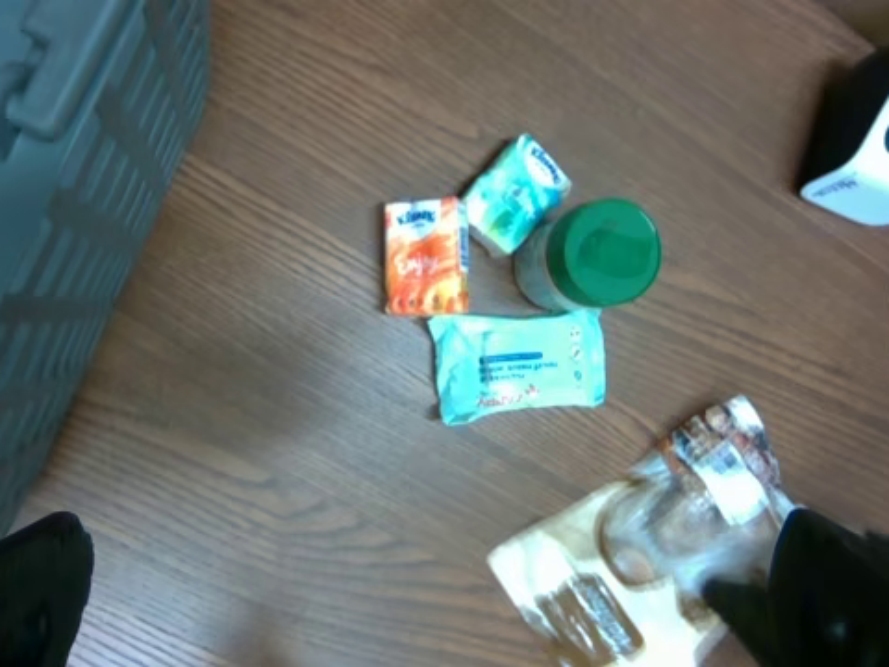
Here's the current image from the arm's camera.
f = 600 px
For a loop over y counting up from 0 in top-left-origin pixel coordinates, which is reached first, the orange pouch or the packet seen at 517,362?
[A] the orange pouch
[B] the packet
[A] the orange pouch

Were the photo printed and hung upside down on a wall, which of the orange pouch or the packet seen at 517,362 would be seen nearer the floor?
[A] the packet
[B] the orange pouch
[B] the orange pouch

